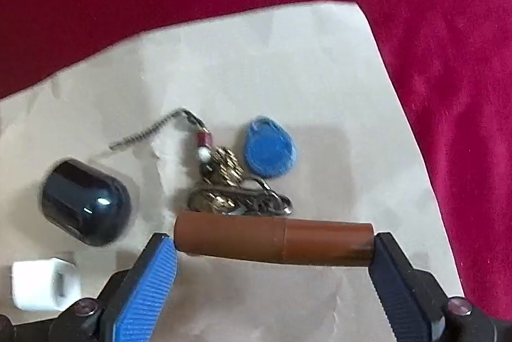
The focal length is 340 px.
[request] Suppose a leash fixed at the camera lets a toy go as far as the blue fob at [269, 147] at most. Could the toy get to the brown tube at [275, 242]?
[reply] yes
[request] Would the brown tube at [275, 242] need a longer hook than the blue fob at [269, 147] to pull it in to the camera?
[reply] no
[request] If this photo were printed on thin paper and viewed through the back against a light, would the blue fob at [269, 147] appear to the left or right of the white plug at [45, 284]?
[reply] left
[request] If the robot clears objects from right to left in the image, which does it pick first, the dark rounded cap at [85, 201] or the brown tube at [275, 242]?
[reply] the brown tube
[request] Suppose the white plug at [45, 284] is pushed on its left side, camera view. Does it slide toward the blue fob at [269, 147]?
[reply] yes
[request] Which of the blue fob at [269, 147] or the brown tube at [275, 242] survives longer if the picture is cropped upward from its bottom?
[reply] the blue fob
